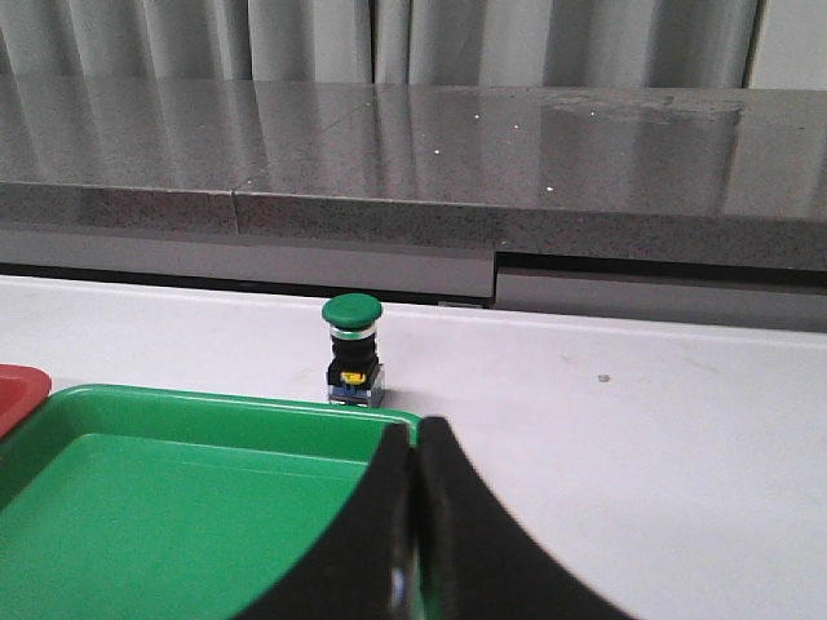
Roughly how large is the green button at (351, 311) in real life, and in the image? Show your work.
True size ≈ 3.7 cm
Opposite edges: (322, 311), (381, 311)
Size in pixels = 381 - 322 = 59 px
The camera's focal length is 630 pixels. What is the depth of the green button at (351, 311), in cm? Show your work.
Distance from the camera = focal length × true size / size in pixels = 630 × 3.7 / 59 = 39.5 cm
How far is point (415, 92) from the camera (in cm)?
95.5
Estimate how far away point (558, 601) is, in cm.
6.2
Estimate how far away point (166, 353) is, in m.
0.50
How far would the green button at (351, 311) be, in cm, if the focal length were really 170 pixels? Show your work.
Distance from the camera = focal length × true size / size in pixels = 170 × 3.7 / 59 = 10.7 cm
